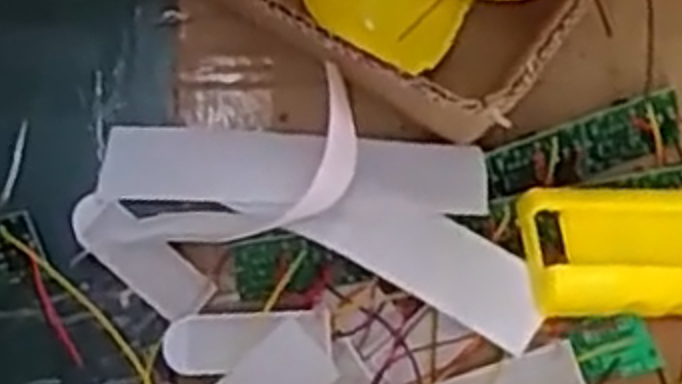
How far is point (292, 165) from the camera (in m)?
0.419
